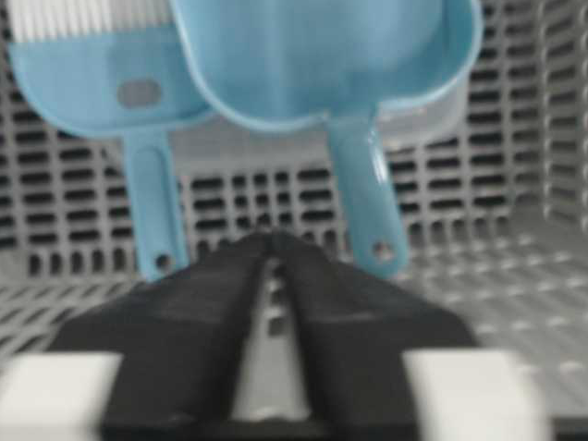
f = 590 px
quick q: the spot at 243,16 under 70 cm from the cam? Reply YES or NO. YES
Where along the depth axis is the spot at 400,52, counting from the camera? It's about 30.8 cm away.
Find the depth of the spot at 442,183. 39.2 cm.
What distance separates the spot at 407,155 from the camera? 38.1 cm from the camera.
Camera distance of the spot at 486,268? 34.2 cm or so.
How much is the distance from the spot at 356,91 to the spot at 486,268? Straight line: 12.8 cm.
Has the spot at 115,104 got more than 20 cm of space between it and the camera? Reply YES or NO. YES
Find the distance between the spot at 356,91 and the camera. I'd estimate 30.9 cm.
